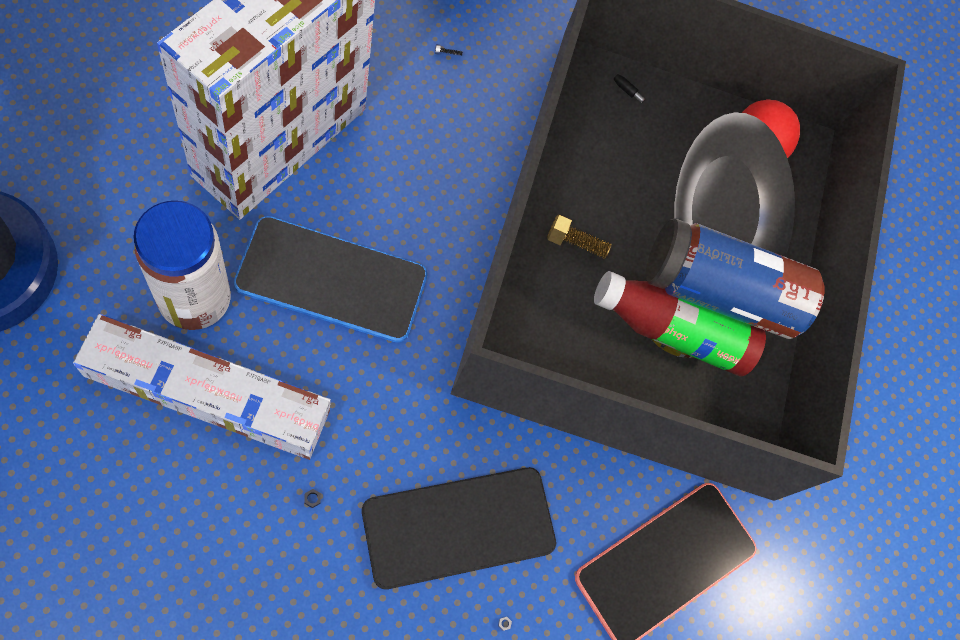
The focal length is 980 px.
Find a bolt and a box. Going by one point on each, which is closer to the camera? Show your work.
Bolt: at (576, 237), depth: about 89.2 cm
Box: at (264, 88), depth: about 72.6 cm
Depths: 72.6 < 89.2
Closer to the camera: box
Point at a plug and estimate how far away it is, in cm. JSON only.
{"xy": [628, 87], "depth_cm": 96.5}
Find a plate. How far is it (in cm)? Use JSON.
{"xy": [738, 183], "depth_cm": 88.0}
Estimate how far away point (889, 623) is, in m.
0.840
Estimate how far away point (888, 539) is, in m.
0.865
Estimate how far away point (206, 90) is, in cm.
68.8
